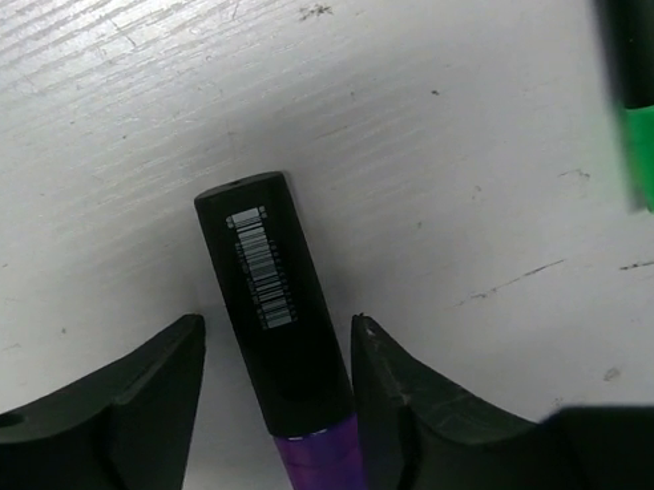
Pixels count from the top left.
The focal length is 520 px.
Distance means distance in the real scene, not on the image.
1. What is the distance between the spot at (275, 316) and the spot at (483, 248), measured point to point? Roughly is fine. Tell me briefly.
Roughly 65 millimeters.
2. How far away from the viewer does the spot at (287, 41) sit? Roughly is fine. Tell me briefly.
Roughly 129 millimeters.
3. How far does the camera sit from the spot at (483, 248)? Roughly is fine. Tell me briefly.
Maybe 156 millimeters.
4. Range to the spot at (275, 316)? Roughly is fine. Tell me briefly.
135 millimeters.
